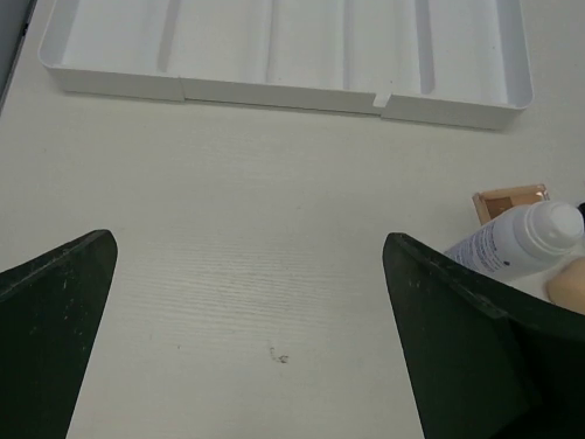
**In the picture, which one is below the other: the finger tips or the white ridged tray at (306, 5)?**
the finger tips

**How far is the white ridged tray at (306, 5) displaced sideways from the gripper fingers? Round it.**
right by 0.05 m

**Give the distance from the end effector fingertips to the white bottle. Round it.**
0.19 m

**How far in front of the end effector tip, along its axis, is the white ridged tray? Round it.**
0.38 m

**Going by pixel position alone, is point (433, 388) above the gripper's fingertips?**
no

